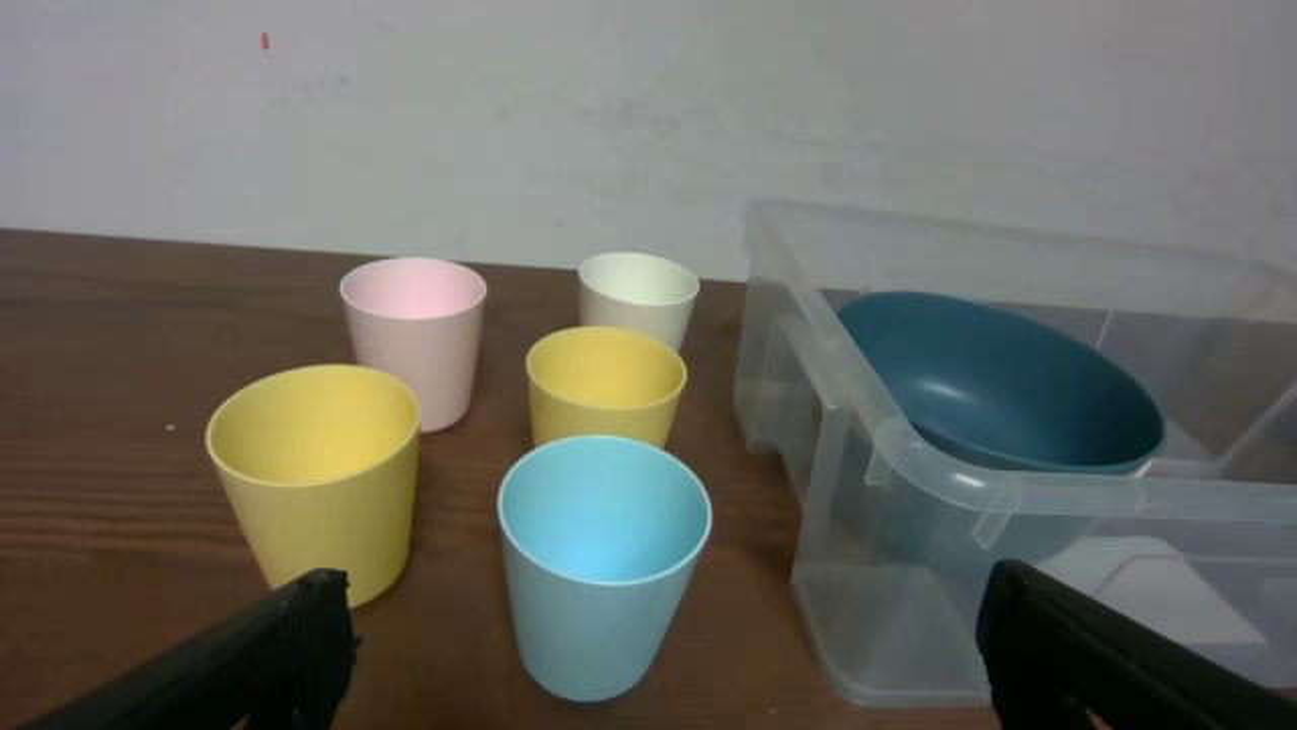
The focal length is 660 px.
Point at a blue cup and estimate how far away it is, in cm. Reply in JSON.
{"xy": [604, 505], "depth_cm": 27.6}
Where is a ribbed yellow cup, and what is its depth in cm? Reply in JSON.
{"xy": [313, 434], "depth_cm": 29.2}
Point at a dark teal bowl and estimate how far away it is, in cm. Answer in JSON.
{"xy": [1016, 398], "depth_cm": 39.6}
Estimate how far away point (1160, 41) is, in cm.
56.0
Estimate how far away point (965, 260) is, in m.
0.435
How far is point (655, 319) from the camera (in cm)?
39.3
